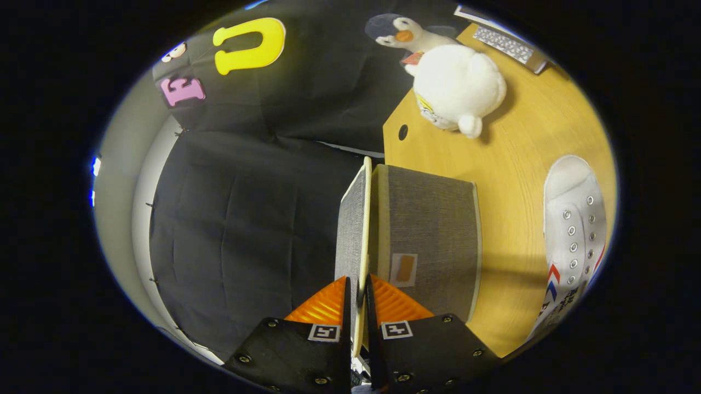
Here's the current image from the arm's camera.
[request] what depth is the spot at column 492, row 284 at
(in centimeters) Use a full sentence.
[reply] The spot at column 492, row 284 lies at roughly 17.8 centimeters from the camera.
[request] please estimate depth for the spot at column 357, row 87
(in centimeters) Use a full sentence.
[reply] The spot at column 357, row 87 has a depth from the camera of 50.5 centimeters.
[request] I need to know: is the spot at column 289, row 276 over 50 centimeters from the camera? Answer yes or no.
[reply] Yes
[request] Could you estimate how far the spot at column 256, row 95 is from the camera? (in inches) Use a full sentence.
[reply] The range from the camera to the spot at column 256, row 95 is 21.0 inches.
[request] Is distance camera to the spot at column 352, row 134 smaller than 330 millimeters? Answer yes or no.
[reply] No
